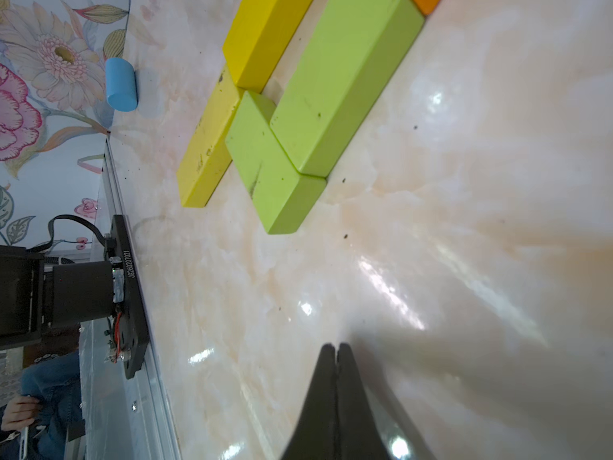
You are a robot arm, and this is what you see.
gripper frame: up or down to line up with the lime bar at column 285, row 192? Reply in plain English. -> To aim directly at the lime bar at column 285, row 192, the end effector must shift, in its own frame, up.
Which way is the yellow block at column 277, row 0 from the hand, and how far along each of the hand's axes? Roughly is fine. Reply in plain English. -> The move that takes the tool tip to the yellow block at column 277, row 0, in its own frame, is 3cm to the left, 11cm up and 8cm forward.
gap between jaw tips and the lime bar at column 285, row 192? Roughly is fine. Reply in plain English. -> The lime bar at column 285, row 192 is located 6cm from the end effector's fingertips.
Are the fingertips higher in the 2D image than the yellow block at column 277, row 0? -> No.
